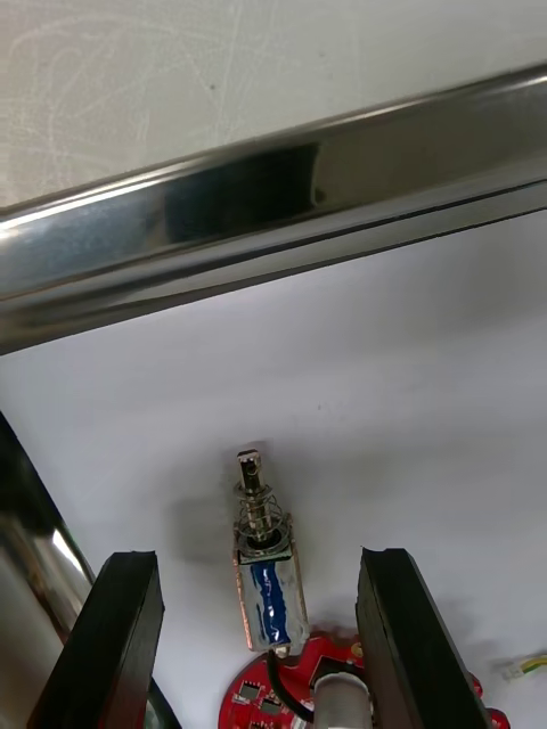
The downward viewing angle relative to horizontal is 69 degrees.
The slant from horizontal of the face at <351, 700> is 85 degrees.
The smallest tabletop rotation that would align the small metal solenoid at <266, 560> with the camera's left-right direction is 82 degrees.
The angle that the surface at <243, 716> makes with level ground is 11 degrees.
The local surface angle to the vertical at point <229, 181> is 85 degrees.
